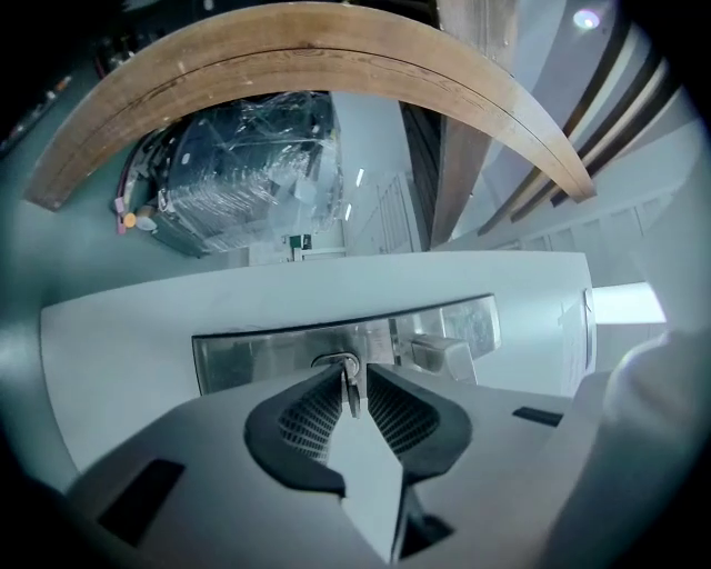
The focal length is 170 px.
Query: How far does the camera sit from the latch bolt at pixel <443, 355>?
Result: Depth: 9.4 cm.
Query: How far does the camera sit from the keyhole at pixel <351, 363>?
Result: Depth: 13.7 cm.
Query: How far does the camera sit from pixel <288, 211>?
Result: Depth: 73.5 cm.
